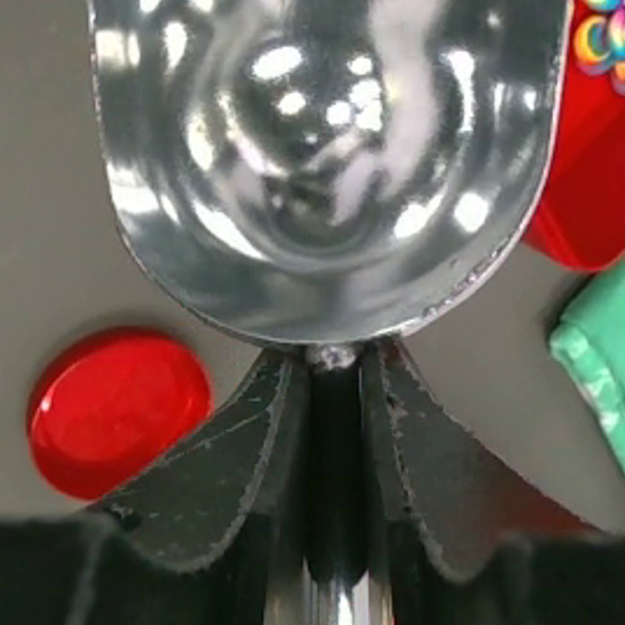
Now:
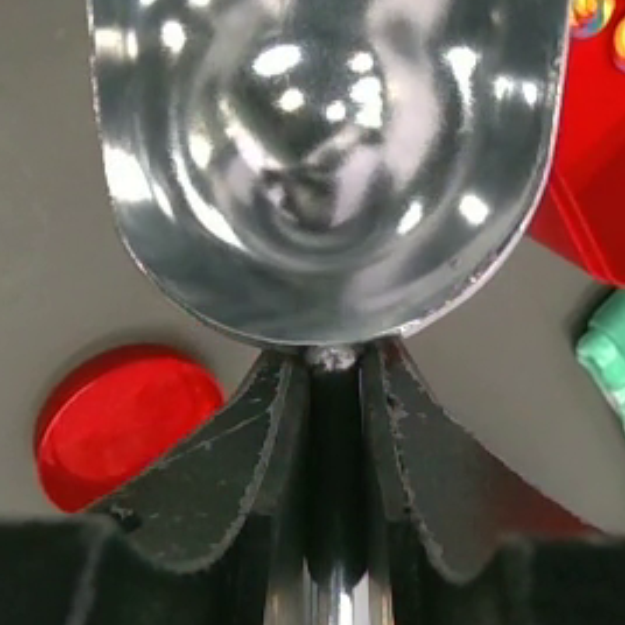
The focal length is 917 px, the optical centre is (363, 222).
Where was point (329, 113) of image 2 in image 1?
moved
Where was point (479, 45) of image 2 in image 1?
moved
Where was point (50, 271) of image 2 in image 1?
[42, 253]
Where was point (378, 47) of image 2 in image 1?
moved
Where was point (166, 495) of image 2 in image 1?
on the gripper
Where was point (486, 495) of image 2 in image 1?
on the gripper
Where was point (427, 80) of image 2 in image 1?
moved
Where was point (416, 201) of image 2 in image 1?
moved
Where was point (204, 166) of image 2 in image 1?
moved
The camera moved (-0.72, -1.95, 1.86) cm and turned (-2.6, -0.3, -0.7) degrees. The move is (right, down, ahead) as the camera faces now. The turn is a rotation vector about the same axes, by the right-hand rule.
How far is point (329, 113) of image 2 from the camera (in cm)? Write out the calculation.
Same point in image 1: it moved, so can't triangulate
Depth by eye ≈ 11.7 cm
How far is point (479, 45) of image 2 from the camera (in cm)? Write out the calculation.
Same point in image 1: it moved, so can't triangulate
Depth by eye ≈ 11.9 cm
